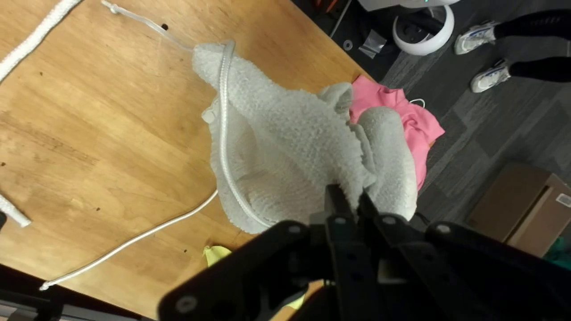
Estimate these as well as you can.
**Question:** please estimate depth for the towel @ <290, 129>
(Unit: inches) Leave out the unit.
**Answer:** 7.1

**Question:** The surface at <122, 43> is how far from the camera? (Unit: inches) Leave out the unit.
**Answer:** 18.5

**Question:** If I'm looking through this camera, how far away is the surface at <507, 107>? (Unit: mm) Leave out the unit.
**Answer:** 1780

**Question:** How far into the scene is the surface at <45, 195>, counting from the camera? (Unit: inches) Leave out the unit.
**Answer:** 19.6

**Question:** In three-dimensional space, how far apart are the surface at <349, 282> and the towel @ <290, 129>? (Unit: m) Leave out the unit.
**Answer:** 0.107

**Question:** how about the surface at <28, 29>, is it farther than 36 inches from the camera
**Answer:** no

